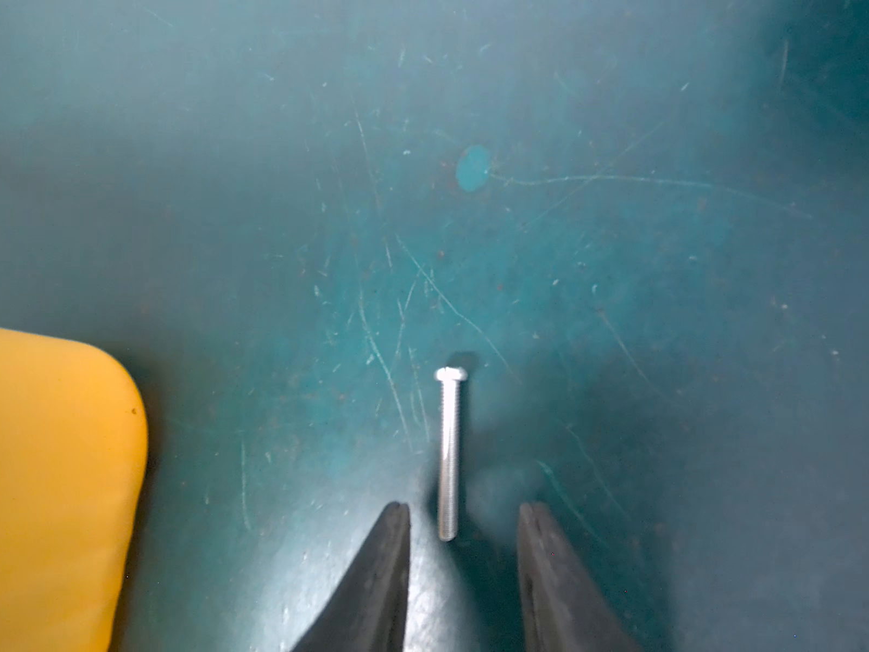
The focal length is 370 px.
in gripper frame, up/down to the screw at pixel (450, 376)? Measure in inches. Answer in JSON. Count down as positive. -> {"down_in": -1.1}
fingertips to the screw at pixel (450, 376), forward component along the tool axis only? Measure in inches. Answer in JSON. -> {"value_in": 1.0}
